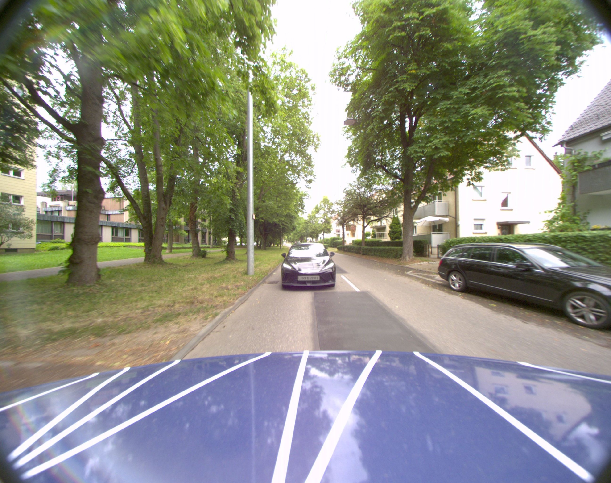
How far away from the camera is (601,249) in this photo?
5.29 metres

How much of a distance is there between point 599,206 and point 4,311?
2174 cm

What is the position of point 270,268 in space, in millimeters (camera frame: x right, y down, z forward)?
(-2001, 1394, 12016)

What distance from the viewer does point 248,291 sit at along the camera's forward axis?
6.76 m

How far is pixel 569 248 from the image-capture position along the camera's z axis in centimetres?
584

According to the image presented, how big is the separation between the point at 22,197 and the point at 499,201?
4487 cm

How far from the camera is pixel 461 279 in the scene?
6252mm

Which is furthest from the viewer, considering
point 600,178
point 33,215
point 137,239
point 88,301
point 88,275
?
point 137,239

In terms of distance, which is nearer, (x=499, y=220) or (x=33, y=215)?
(x=499, y=220)

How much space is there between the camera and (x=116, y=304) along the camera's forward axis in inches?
203

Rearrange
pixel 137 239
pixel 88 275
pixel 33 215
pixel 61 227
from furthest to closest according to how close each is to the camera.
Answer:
pixel 137 239 → pixel 61 227 → pixel 33 215 → pixel 88 275

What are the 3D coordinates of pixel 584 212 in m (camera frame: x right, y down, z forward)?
(14.03, -1.59, 10.83)

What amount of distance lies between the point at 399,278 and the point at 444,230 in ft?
46.8

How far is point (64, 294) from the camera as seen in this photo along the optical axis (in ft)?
19.1

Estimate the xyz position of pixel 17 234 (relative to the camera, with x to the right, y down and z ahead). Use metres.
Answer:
(-24.93, -0.80, 18.49)

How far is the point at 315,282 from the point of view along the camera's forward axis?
7.04 m

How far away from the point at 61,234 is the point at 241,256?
25669 mm

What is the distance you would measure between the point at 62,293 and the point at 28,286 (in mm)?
2984

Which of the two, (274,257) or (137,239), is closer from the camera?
(274,257)

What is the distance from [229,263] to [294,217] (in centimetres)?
2638

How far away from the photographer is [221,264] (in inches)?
566

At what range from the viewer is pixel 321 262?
7.65 metres

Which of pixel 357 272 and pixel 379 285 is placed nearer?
pixel 379 285
